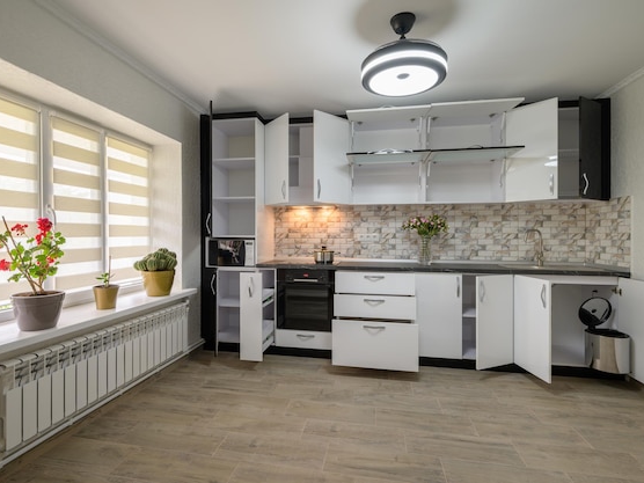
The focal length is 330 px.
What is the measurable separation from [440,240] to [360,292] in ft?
3.56

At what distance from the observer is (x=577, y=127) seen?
3073mm

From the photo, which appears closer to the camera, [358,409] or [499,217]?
[358,409]

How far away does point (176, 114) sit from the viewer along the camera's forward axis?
2879mm

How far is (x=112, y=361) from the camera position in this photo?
82.7 inches

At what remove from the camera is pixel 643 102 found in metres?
2.53

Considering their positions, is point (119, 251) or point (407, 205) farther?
point (407, 205)

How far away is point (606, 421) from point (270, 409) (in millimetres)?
2107

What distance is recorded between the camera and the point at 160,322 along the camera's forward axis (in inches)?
102

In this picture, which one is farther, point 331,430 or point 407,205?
point 407,205

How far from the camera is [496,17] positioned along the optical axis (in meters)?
1.87

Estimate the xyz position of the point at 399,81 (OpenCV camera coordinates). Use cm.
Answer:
(47, -97, 205)

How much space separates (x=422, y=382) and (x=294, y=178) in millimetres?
2238

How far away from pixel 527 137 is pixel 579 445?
2281mm

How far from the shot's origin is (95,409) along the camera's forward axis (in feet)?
6.71

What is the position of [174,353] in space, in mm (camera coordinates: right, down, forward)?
(-1238, 939, 2761)

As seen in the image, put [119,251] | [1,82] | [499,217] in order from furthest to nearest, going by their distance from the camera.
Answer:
1. [499,217]
2. [119,251]
3. [1,82]

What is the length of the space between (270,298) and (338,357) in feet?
2.80

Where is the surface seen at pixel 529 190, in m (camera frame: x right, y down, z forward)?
(1.76, -0.43, 2.88)

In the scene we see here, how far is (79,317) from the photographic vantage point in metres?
1.92

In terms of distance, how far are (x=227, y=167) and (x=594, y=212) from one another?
3.50 meters

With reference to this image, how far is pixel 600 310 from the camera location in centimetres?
279

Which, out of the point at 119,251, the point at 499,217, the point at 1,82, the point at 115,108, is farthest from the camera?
the point at 499,217
